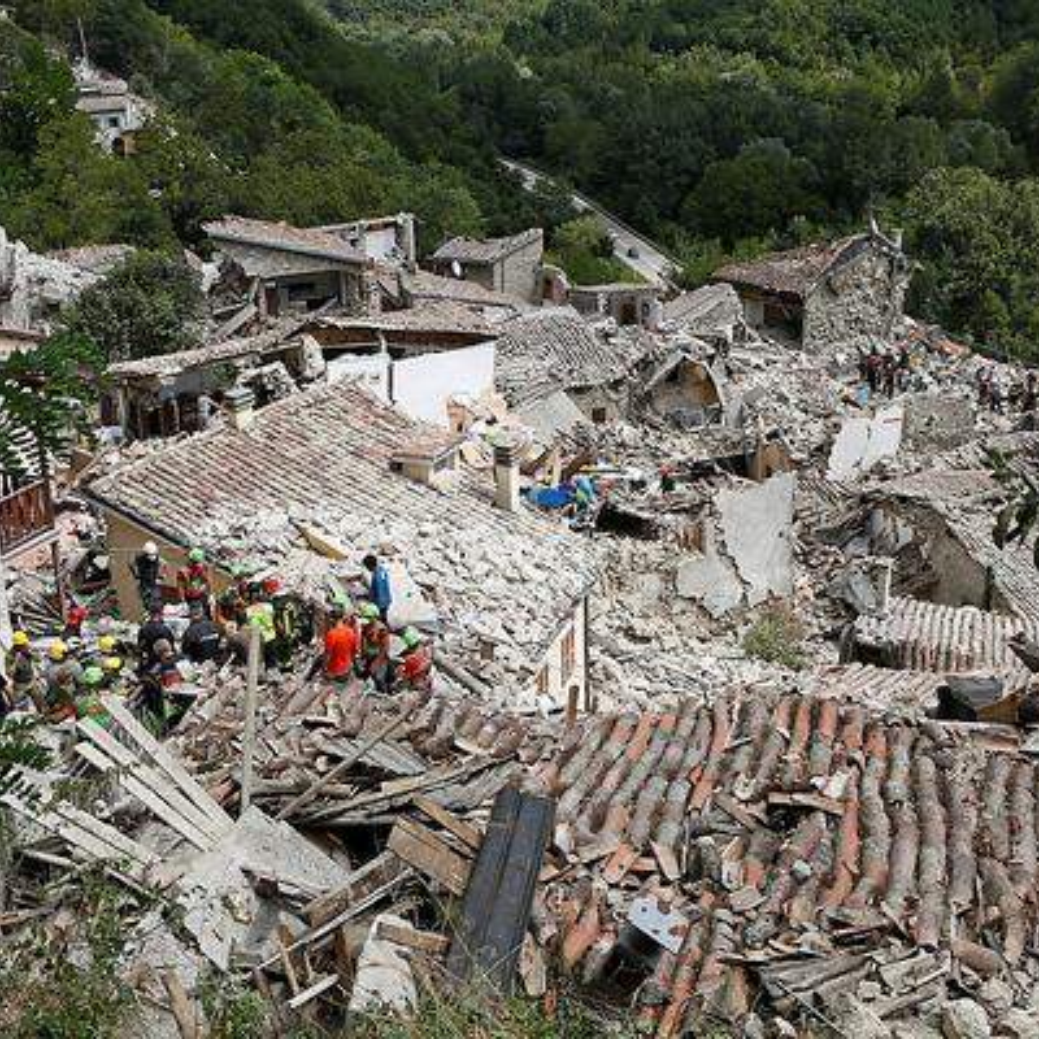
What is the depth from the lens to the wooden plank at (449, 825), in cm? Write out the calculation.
Edges: (417, 797), (480, 844)
True span across the view ≈ 36.3 cm
Apparent span = √((480 − 417)² + (844 − 797)²) = 79 px
Focal length ≈ 1420 px
Distance = focal length × true span / apparent span = 1420 × 36.3 / 79 = 652.5 cm
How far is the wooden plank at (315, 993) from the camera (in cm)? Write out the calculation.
Edges: (288, 1007), (339, 976)
True span across the view ≈ 24.0 cm
Apparent span = √((339 − 288)² + (1007 − 976)²) = 60 px
Distance = focal length × true span / apparent span = 1420 × 24.0 / 60 = 568.0 cm
